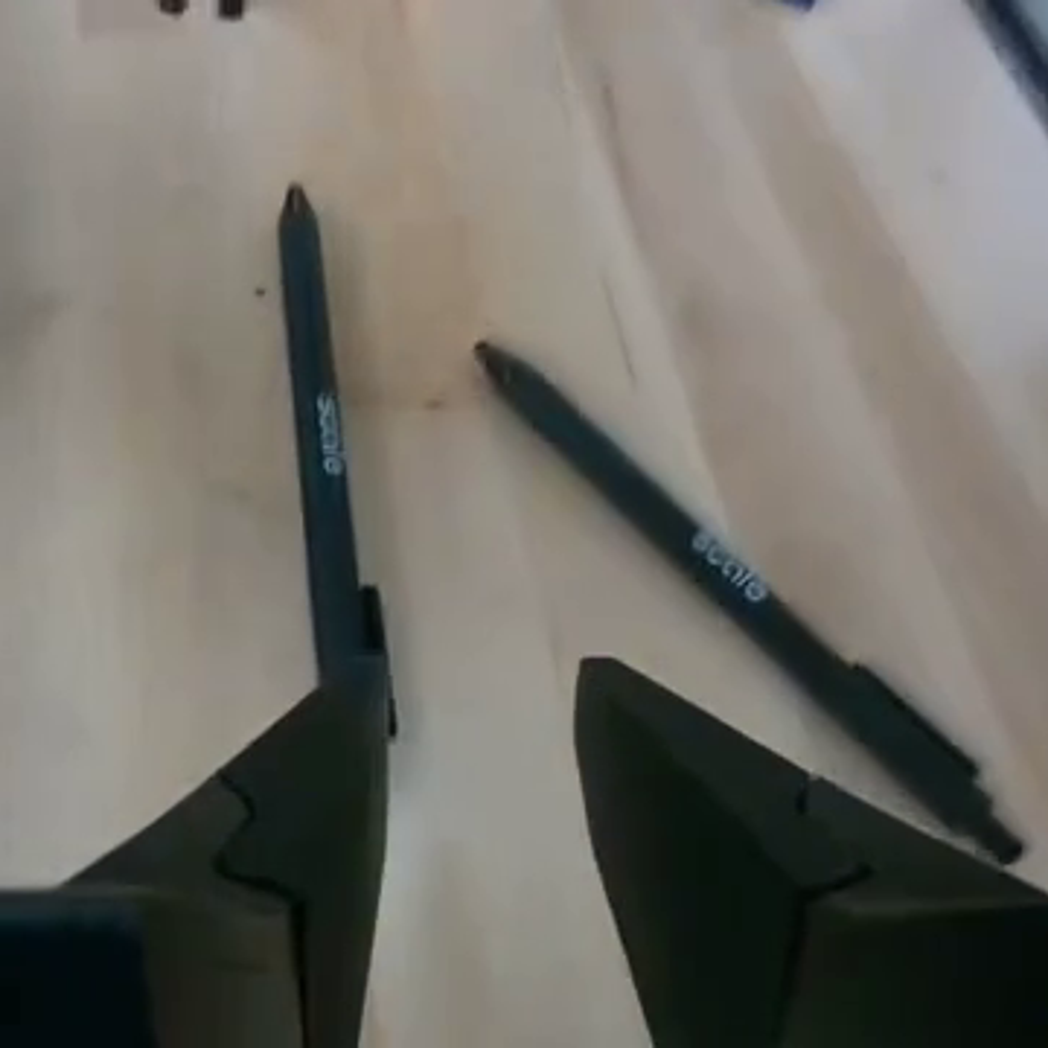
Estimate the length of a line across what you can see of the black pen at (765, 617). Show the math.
Real size ≈ 14.4 cm
Edge pixels: (479, 360), (1022, 849)
Size in pixels = √((1022 − 479)² + (849 − 360)²) = 731 px
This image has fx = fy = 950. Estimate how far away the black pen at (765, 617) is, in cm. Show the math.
Depth = focal length × real size / size in pixels = 950 × 14.4 / 731 = 18.7 cm
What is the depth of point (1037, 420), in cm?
22.8
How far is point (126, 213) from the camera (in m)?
0.223
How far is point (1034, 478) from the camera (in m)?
0.220
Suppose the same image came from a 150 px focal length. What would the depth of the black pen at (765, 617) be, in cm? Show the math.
Depth = focal length × real size / size in pixels = 150 × 14.4 / 731 = 3.0 cm
